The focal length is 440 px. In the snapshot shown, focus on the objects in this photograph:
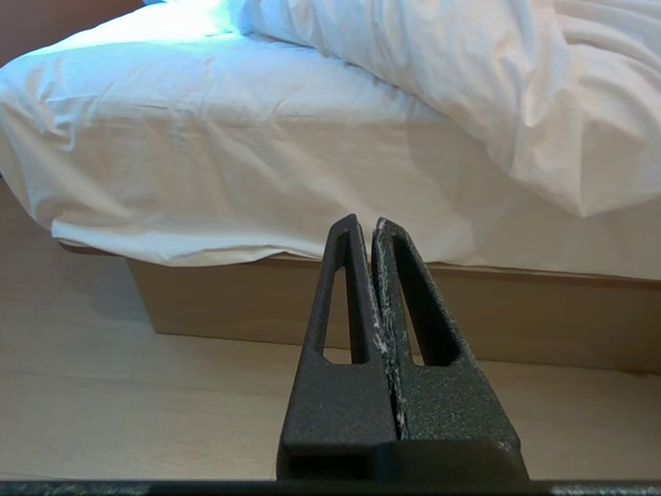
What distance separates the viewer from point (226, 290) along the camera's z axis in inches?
34.77

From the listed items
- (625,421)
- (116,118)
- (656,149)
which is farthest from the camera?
(625,421)

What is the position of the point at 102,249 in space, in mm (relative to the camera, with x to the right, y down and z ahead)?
(-374, 2, 734)

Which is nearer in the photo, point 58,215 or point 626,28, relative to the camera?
point 626,28

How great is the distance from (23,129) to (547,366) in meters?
1.034

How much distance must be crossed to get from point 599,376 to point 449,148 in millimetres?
616

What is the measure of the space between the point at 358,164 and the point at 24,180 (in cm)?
55.3

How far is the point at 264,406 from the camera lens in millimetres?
853

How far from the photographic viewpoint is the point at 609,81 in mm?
474

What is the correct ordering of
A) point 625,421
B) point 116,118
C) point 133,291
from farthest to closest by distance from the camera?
1. point 133,291
2. point 625,421
3. point 116,118

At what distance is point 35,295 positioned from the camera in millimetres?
1104

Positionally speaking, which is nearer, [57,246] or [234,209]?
[234,209]

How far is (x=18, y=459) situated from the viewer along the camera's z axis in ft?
2.568

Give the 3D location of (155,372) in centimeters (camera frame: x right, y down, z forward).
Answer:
(-35.9, 25.6, 91.9)

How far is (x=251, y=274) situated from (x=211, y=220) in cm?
16.9

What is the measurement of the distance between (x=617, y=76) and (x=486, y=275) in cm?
31.7

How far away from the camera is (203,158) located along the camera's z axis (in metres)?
0.660

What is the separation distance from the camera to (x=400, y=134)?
60.0cm

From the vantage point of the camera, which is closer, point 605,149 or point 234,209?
point 605,149

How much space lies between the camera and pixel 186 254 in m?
0.717

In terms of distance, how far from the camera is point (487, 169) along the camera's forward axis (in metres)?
0.597

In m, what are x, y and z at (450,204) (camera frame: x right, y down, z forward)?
(0.173, -0.062, 0.635)

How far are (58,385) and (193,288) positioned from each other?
340 millimetres
